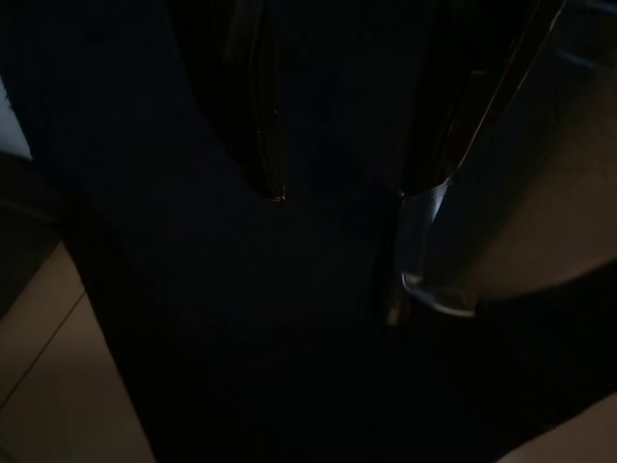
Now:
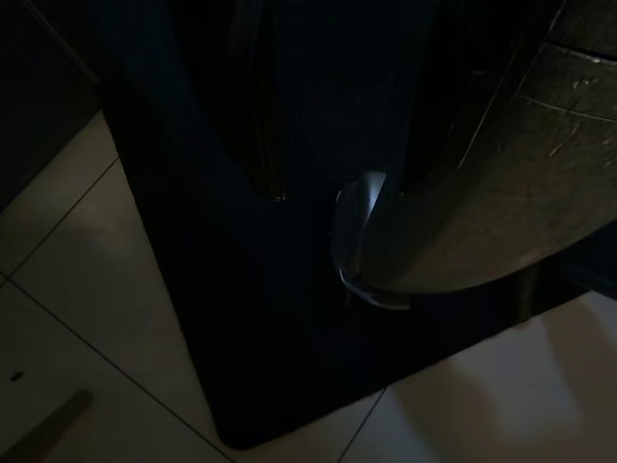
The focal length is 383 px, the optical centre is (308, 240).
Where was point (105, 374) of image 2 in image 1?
out of view
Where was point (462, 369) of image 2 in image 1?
out of view
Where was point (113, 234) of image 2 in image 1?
[86, 376]
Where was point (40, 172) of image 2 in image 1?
[7, 313]
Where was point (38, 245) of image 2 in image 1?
[10, 391]
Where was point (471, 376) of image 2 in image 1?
out of view
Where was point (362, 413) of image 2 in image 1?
out of view
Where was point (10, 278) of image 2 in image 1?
out of view
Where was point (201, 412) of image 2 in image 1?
out of view
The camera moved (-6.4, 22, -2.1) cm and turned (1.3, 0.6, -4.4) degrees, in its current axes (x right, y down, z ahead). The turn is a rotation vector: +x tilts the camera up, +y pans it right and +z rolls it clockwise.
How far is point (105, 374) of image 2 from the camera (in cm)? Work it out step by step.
Same point in image 1: out of view, so can't triangulate
Depth by eye ≈ 59.8 cm
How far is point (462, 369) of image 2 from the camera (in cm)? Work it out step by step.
Same point in image 1: out of view, so can't triangulate
Depth by eye ≈ 59.1 cm
